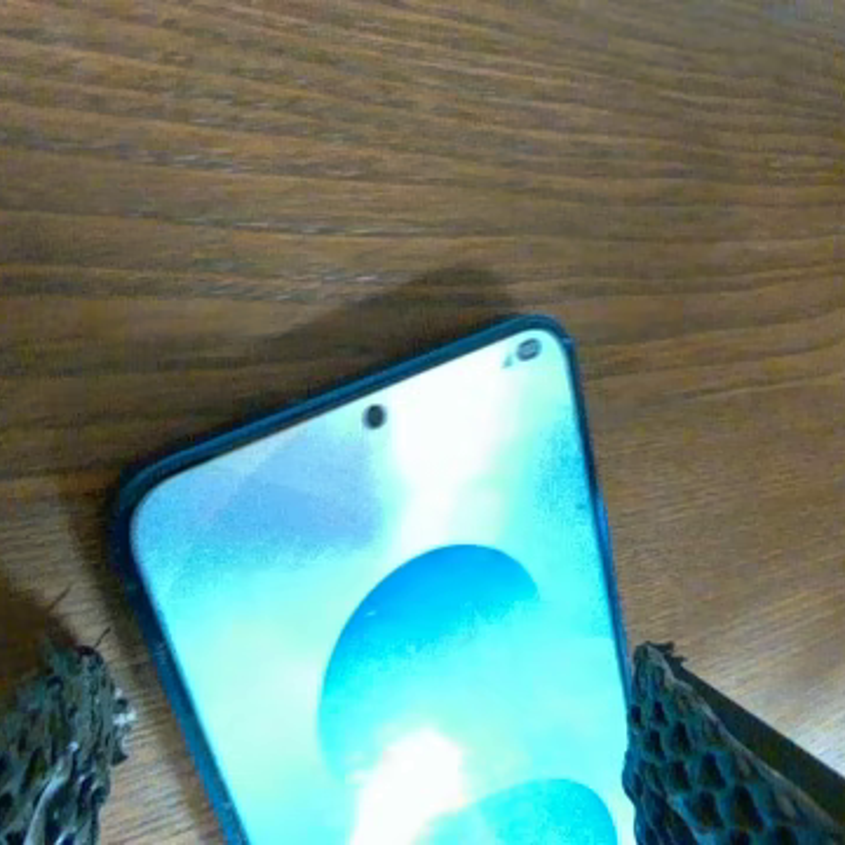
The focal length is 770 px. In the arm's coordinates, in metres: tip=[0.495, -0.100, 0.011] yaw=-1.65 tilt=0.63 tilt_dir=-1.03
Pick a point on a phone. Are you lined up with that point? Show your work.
Phone: at (364, 555)
Spot straight below the gripper: (332, 660)
Offset right in the image ≈ 0.004 m
Offset up in the image ≈ 0.014 m
Image right, in the arm's axes = (cos(yaw), sin(yaw)) = (cos(-1.65), sin(-1.65)) = (-0.079, -0.997)
Image up, in the arm's axes = (-sin(yaw), cos(yaw)) = (0.997, -0.079)
Move = offset right · image right + offset up · image up = 0.004 · (-0.079, -0.997) + 0.014 · (0.997, -0.079) = (0.014, -0.005) m
New position = tip + move = (0.495, -0.100) + (0.014, -0.005) = (0.509, -0.105) m
Length of the move = √(0.014² + (-0.005)²) = 0.015 m
Lined up (within 0.02 m)? 0.015 < 0.02, so yes
